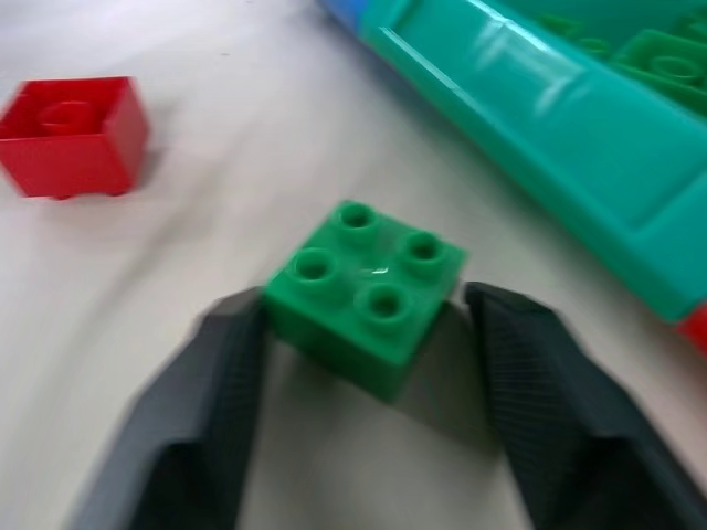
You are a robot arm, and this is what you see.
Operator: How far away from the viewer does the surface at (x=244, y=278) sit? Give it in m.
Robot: approx. 0.112 m
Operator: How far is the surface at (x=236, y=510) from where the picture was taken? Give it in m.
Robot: approx. 0.076 m
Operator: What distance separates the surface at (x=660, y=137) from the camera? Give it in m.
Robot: approx. 0.081 m
